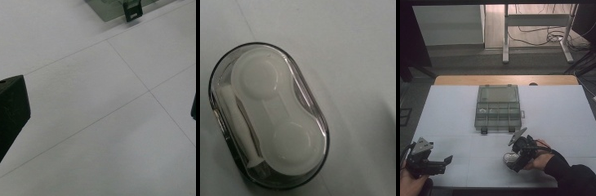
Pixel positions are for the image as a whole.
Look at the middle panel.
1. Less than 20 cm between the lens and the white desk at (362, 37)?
Yes
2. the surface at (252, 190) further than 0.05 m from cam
Yes
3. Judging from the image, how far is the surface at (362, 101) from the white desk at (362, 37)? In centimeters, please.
3.4 cm
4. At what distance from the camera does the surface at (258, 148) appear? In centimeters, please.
8.9 cm
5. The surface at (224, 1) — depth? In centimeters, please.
11.7 cm
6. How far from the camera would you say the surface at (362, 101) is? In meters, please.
0.111 m
